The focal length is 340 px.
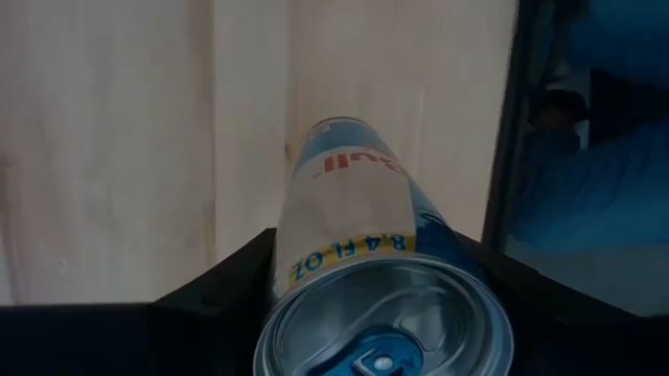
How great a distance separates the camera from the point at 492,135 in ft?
0.798

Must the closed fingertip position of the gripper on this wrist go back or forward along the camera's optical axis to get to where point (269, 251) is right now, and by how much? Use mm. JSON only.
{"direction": "back", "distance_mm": 22}

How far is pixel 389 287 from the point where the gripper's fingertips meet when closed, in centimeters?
4.3

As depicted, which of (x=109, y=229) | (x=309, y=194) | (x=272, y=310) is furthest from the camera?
(x=109, y=229)

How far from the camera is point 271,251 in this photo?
3.43 inches

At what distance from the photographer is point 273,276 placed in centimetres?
7.6

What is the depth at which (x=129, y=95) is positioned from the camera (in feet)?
0.693

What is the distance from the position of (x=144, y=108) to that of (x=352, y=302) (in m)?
0.207

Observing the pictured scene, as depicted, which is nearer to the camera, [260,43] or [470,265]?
[470,265]

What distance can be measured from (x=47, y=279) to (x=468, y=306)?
27.7cm

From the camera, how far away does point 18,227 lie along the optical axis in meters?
0.220

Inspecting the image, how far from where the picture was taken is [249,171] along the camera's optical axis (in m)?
0.229

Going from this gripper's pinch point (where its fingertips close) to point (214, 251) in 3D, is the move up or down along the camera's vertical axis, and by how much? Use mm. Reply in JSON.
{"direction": "down", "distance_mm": 23}

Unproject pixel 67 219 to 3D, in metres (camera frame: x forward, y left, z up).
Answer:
(0.222, 0.179, -0.019)

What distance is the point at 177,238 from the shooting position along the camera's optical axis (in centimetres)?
23.3

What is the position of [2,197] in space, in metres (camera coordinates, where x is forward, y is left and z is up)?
(0.215, 0.214, -0.004)

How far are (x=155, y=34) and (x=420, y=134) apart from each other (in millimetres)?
182

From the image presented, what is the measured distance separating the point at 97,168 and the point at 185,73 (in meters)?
0.085

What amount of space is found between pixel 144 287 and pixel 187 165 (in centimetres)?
9.4

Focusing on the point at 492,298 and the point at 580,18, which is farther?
the point at 580,18

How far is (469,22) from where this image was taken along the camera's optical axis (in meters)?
0.225

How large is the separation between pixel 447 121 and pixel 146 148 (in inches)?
8.03

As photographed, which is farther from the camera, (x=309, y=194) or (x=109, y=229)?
(x=109, y=229)

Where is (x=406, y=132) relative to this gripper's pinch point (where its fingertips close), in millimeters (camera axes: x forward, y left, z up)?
(126, -38, 60)

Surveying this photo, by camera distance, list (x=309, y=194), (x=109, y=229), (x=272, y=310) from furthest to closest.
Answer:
(x=109, y=229), (x=309, y=194), (x=272, y=310)

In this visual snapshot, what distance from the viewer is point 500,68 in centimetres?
23.4

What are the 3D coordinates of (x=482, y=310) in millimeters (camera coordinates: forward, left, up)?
(71, -31, -25)
